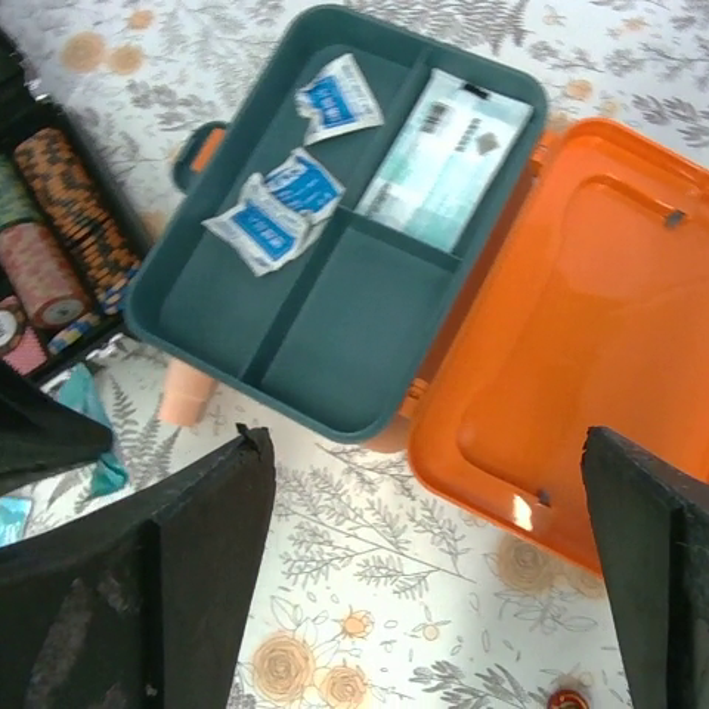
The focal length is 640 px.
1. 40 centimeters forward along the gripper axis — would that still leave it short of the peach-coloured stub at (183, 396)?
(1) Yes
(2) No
2
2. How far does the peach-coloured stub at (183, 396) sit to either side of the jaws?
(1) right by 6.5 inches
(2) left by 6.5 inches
2
